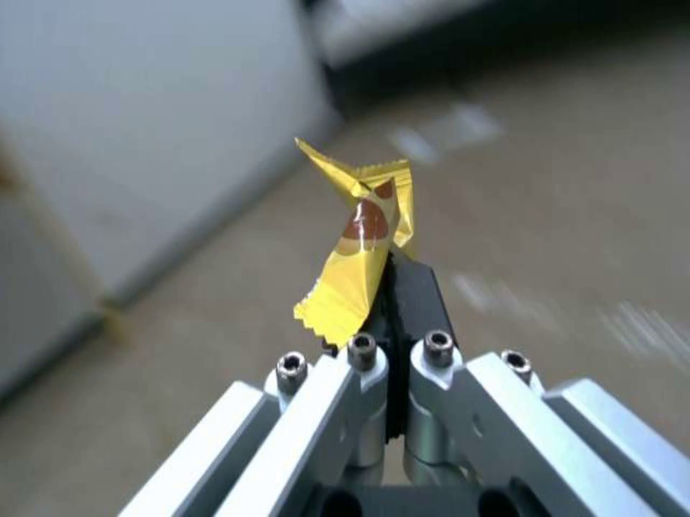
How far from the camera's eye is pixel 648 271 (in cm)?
64.9

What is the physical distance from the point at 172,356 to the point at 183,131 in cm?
109.8

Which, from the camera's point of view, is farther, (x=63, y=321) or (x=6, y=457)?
(x=63, y=321)

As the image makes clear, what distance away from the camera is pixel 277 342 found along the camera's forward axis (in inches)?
39.02

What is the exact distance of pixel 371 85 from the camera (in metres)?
2.15

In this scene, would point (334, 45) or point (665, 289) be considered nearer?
point (665, 289)

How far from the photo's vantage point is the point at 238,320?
45.89 inches

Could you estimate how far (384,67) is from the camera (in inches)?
79.08

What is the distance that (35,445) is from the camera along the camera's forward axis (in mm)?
1161

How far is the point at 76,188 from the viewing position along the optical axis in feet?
5.34

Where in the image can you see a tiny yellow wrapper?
[359,243]

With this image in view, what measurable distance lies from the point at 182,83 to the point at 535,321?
6.276 ft

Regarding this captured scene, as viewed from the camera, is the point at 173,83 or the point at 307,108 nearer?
the point at 173,83

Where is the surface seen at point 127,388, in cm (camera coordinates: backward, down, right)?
(-116.8, 32.7, -73.4)

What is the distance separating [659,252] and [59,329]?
7.167 feet

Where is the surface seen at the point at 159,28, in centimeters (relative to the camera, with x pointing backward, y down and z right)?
(-178.1, -89.6, -95.8)

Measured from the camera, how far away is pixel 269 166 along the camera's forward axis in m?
2.23

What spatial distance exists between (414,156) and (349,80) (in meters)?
0.98
